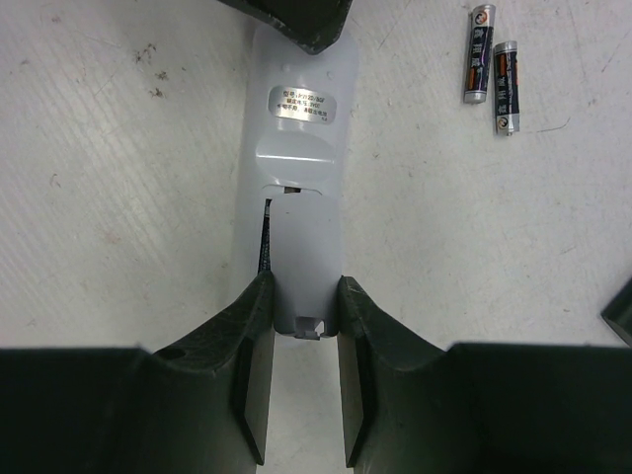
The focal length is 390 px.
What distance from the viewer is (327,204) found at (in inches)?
6.16

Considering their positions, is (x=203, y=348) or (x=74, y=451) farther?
(x=203, y=348)

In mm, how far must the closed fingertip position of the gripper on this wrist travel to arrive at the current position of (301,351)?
63

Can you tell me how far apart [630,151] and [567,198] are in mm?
44

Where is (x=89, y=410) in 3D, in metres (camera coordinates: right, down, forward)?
(-0.018, 0.014, 0.031)

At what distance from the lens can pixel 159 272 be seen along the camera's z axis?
17.9 centimetres

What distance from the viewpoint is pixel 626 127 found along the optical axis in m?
0.208

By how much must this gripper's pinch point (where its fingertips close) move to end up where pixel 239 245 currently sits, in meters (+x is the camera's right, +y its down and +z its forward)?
(-0.030, -0.014, 0.024)

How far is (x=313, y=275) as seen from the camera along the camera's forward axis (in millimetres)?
137

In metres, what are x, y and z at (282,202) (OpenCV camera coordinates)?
(-0.012, -0.013, 0.154)

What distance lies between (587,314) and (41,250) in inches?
11.29

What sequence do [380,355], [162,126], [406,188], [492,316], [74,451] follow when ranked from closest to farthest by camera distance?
[74,451], [380,355], [162,126], [406,188], [492,316]

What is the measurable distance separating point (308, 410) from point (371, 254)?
8.9 centimetres

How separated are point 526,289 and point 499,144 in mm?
82

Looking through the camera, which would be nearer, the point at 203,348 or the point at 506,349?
the point at 506,349

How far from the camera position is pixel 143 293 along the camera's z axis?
17.9cm

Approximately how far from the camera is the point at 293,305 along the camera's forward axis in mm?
131

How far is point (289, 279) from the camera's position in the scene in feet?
0.446

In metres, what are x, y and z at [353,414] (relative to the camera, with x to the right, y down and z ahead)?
(0.009, 0.041, 0.089)

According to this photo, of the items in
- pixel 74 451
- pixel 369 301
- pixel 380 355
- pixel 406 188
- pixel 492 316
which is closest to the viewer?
pixel 74 451

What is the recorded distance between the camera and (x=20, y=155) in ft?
0.528

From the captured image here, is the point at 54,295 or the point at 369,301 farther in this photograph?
the point at 54,295

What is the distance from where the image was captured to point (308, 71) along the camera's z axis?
6.09 inches

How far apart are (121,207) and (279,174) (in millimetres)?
73

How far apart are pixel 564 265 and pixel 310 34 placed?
0.186m

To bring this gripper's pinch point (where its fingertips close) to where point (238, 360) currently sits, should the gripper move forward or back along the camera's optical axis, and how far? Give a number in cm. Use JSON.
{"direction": "back", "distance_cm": 7.8}

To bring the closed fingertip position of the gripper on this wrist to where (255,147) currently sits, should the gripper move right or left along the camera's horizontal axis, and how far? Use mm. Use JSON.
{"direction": "left", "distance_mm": 21}
